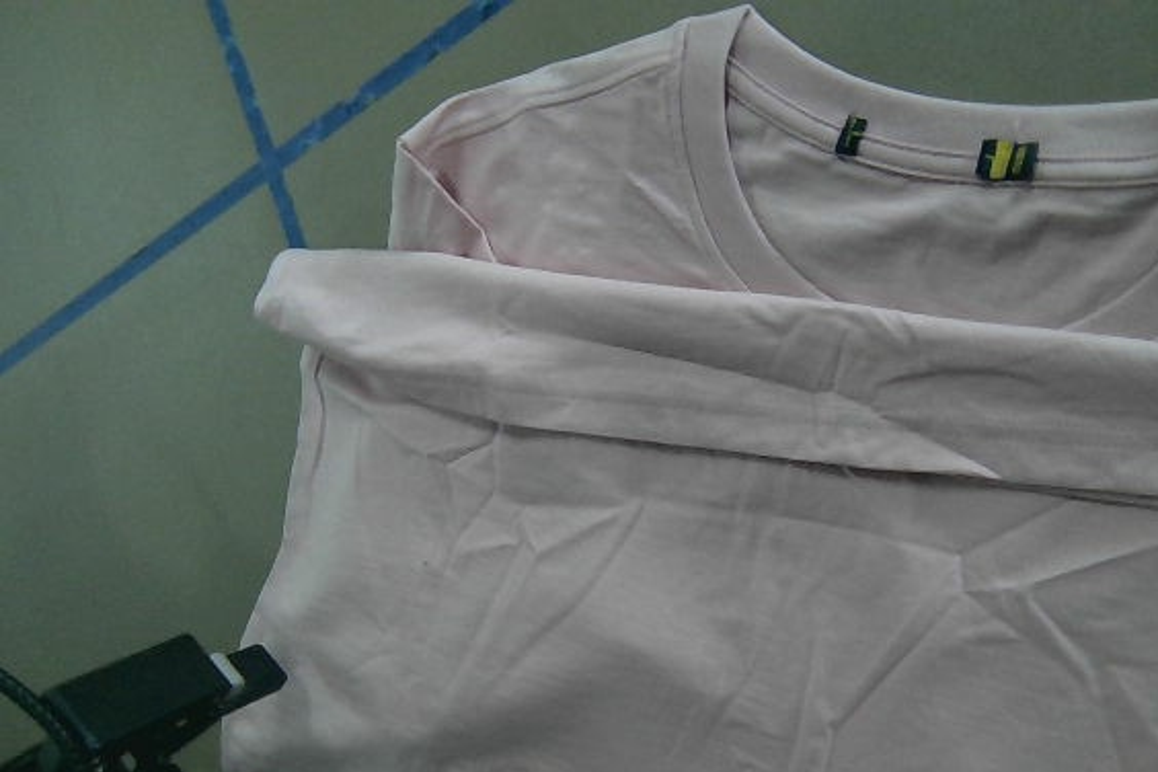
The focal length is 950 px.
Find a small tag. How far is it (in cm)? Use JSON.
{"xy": [1007, 163], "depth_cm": 29.3}
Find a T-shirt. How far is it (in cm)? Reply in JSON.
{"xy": [791, 586], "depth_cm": 33.3}
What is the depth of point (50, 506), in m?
0.504
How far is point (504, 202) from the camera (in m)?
0.371
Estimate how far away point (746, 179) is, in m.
0.330
